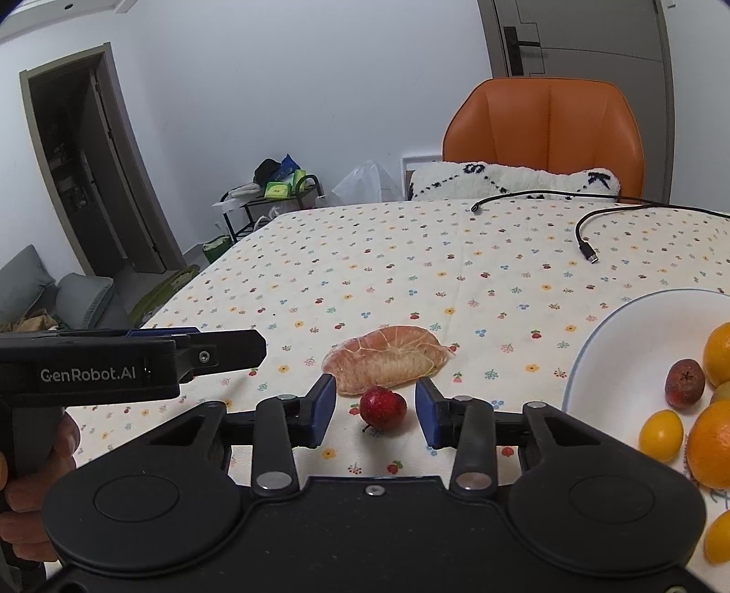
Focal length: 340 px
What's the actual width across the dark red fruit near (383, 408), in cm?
2.5 centimetres.
